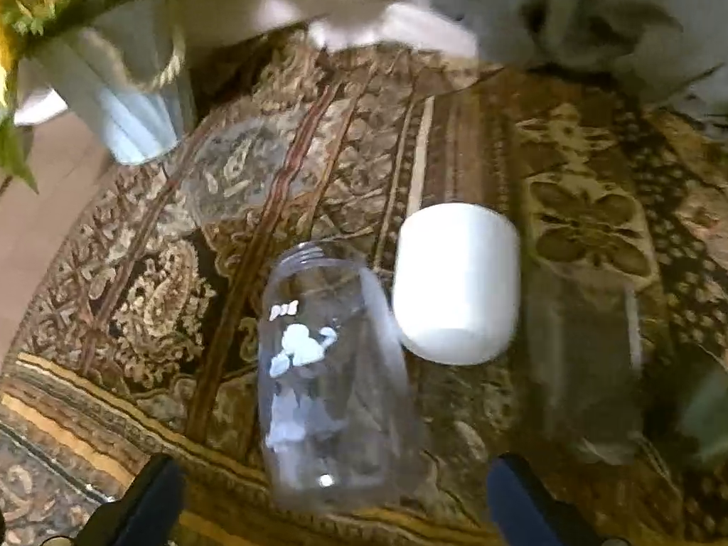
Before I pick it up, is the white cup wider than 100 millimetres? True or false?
false
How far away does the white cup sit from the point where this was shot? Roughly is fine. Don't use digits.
two hundred one millimetres
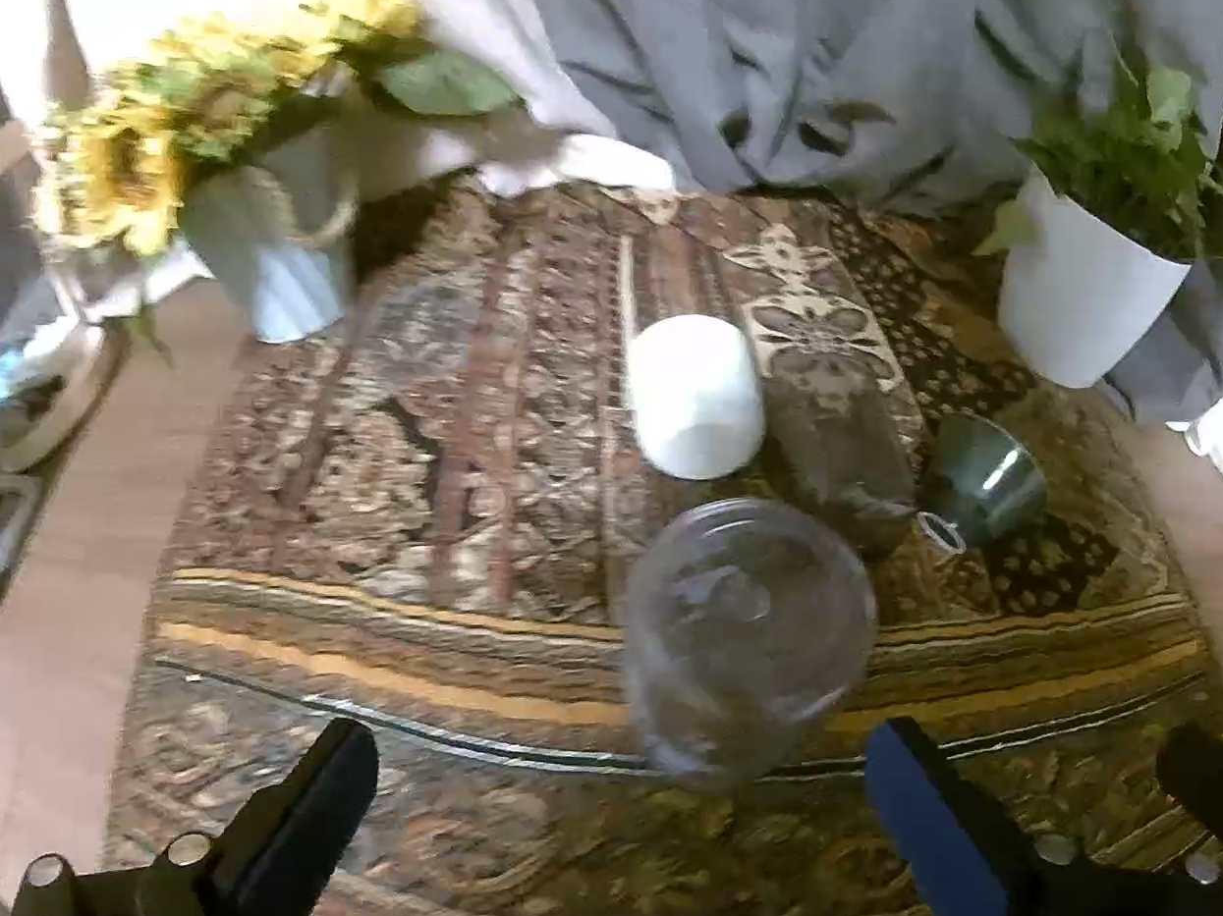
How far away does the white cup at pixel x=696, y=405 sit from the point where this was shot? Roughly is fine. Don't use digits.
two hundred eighty millimetres
